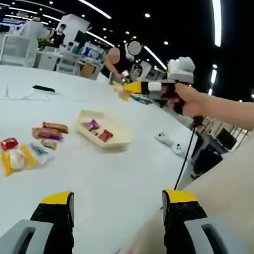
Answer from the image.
Operator: Which is the more faraway one, the tray seen at (104, 129) or the point at (25, 176)?
Robot: The tray seen at (104, 129).
Operator: How far back from the lens is the point at (61, 96)?
Robot: 57.2 centimetres.
Operator: Quick one: depth of the point at (97, 82)?
Robot: 131.4 centimetres.
